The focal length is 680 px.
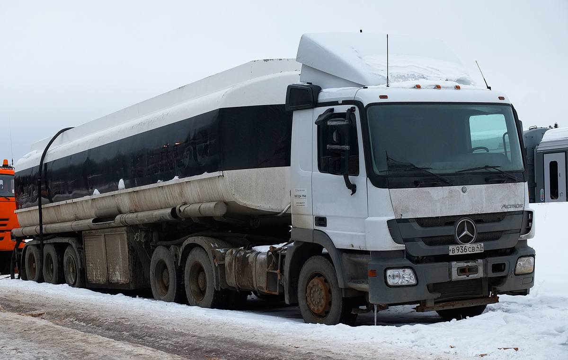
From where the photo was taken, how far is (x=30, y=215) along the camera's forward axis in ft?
60.0

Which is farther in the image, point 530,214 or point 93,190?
point 93,190

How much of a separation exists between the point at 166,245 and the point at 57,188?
540 centimetres

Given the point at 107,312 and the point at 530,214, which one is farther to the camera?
the point at 107,312

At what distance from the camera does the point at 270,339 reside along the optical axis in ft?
24.3

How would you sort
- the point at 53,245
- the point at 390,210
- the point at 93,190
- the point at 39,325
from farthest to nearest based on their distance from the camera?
1. the point at 53,245
2. the point at 93,190
3. the point at 39,325
4. the point at 390,210

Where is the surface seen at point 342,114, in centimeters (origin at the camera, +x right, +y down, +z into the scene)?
(68, -76, 784)

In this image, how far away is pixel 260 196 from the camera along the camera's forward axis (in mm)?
9789

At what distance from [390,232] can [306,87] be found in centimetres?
228

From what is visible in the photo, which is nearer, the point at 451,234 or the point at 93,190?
the point at 451,234

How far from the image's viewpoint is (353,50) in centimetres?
864

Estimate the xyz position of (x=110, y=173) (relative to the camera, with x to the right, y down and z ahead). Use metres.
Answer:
(-3.51, -0.13, 13.67)

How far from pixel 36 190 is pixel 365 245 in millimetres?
12407

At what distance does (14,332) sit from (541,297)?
6.94 meters

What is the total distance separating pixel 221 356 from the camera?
6672mm

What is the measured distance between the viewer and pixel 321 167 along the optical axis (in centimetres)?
824

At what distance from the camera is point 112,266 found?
1402 cm

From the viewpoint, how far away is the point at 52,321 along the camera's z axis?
9953mm

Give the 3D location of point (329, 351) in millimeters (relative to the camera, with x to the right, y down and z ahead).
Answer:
(436, 1661, 6547)

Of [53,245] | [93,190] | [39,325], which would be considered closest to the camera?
[39,325]

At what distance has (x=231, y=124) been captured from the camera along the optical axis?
384 inches

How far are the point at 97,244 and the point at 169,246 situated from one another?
10.6 feet

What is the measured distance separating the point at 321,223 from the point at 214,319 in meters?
2.14
